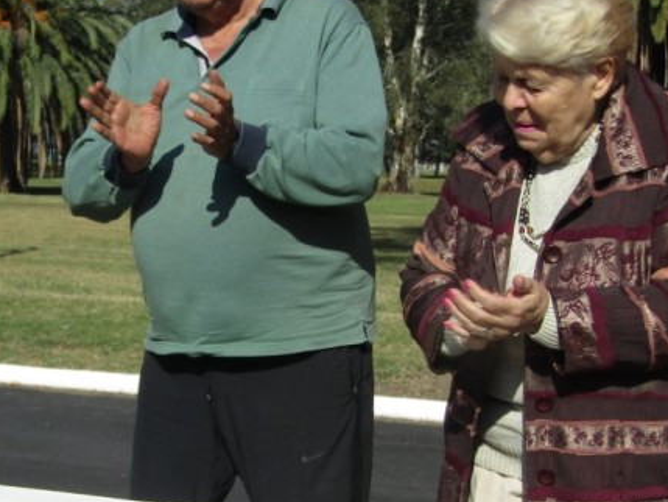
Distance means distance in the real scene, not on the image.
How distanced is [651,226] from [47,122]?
4127cm

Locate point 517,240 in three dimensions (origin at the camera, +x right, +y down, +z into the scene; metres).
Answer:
(0.36, -0.02, 2.94)

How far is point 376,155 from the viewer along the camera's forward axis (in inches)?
127

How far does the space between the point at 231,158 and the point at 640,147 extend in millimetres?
853

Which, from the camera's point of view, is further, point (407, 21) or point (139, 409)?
point (407, 21)

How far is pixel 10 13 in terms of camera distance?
43193 millimetres

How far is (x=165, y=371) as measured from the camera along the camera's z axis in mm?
3395

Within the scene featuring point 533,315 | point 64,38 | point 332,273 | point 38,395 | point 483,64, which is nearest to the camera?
point 533,315

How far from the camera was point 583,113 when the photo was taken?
2838 mm

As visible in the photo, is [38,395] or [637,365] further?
[38,395]

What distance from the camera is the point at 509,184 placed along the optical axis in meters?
2.96

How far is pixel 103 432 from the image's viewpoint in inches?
319

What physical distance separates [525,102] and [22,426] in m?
5.91

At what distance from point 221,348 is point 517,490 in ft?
2.39

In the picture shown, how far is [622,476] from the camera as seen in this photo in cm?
278

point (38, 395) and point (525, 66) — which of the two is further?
point (38, 395)

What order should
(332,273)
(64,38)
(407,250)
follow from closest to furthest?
(332,273) → (407,250) → (64,38)

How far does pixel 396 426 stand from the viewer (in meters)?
8.47

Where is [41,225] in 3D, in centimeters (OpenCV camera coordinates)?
(-538, -48, 2663)

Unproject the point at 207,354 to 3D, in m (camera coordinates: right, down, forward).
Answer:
(-0.28, 0.23, 3.29)

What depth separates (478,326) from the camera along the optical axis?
2.70 meters

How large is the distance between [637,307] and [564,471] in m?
0.35

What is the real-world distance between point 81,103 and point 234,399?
75cm
